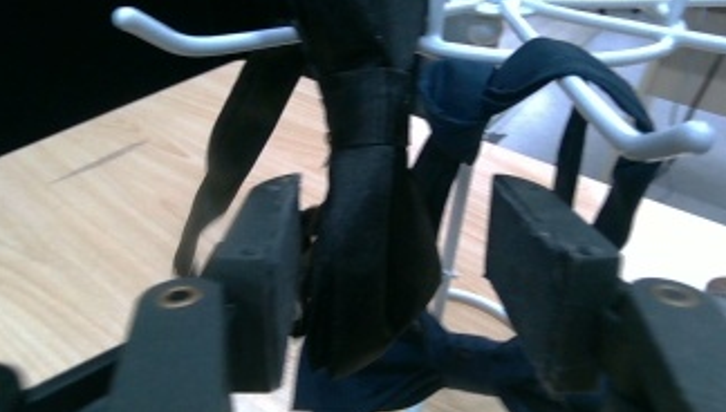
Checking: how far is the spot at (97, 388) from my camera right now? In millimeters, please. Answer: Approximately 67 mm.
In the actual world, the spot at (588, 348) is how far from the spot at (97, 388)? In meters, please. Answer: Approximately 0.072 m.
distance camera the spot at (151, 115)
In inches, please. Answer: Approximately 18.8 in.
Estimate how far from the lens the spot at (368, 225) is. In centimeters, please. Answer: Approximately 9.8 cm.
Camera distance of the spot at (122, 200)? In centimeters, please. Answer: Approximately 37.5 cm.
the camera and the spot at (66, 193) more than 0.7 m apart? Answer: No.
